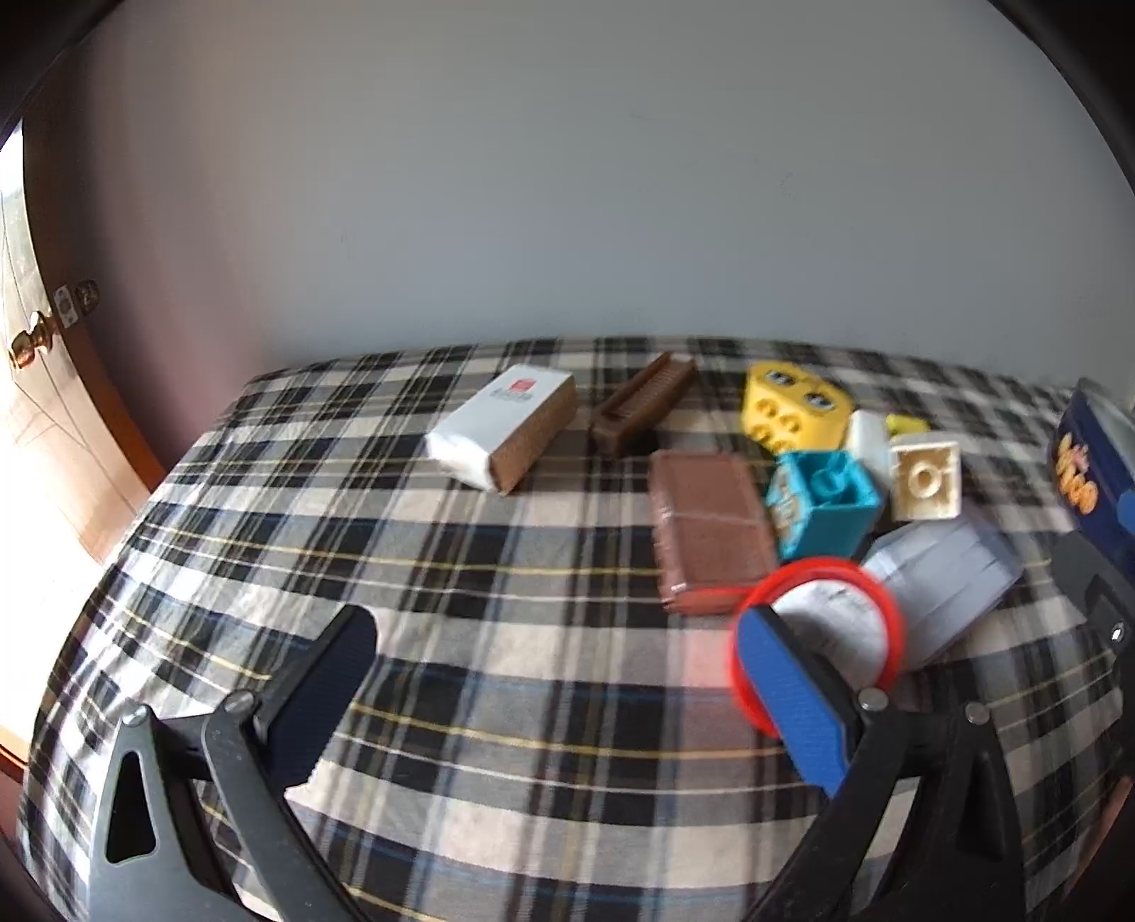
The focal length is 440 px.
Compute the norm of the vector from the cream block at (923, 476) to the red-rimmed round lid at (831, 625). -> About 0.080 m
Compute the norm of the vector from the plaid table at (462, 568) to the teal block at (823, 504). -> About 0.144 m
Compute the norm of the vector from the brown comb at (643, 412) to the brown box at (710, 540). -> About 0.093 m
Compute the norm of the vector from the yellow face block at (788, 405) to the white-and-cork box at (504, 426). -> About 0.138 m
